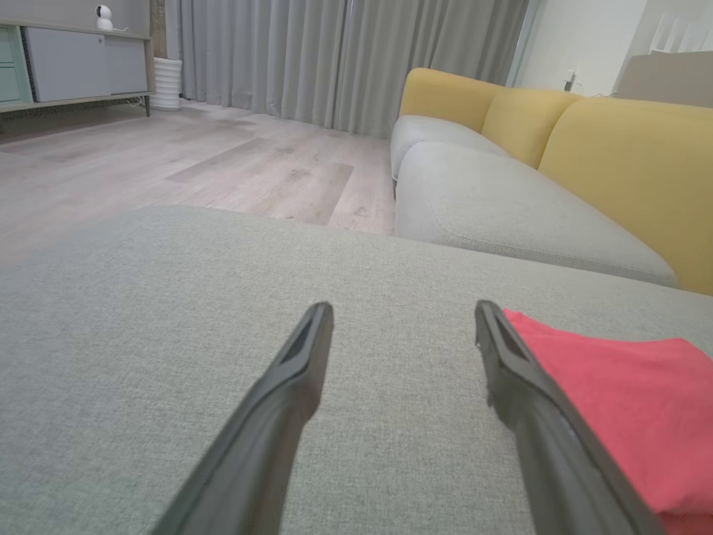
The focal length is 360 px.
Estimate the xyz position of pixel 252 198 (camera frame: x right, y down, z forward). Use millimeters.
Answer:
(-431, -292, 1606)

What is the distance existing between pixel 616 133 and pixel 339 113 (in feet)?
9.51

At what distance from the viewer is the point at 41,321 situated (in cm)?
27.6

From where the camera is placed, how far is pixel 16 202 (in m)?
1.25

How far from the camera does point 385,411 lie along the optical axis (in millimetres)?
229

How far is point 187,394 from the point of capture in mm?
228

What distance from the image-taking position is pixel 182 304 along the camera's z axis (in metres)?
0.30

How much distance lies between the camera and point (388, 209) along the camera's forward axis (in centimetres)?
173.7

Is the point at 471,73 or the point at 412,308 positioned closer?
the point at 412,308

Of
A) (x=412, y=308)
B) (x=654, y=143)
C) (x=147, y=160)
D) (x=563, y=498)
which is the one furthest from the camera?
(x=147, y=160)

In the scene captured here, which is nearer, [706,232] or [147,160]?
[706,232]

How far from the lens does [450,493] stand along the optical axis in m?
0.19

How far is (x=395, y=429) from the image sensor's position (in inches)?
8.63

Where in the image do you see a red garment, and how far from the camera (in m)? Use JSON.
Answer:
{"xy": [662, 423], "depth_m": 0.200}

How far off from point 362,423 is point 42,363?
0.20 metres

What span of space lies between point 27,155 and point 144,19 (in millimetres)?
1732

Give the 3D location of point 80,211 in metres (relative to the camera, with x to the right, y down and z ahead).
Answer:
(-0.886, -0.180, 1.265)

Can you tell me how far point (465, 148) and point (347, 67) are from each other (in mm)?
2462
